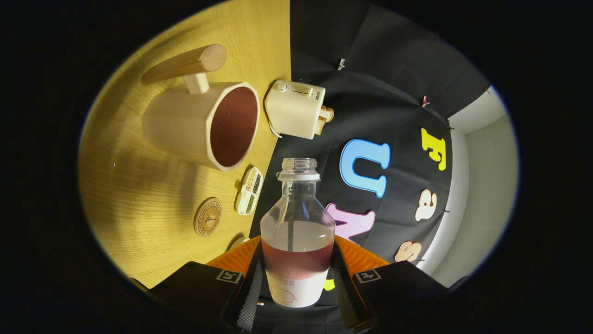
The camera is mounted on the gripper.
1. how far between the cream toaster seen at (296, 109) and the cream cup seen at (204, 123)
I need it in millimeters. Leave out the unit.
337
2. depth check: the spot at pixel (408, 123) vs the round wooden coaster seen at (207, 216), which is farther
spot at pixel (408, 123)
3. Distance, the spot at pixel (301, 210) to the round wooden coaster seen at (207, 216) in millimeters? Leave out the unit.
207
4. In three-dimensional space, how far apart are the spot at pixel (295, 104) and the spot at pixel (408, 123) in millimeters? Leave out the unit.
919
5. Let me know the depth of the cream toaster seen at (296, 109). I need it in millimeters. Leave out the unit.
360
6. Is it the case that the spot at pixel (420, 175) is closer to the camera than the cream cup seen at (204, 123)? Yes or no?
No.
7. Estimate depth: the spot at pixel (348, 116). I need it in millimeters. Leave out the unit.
781
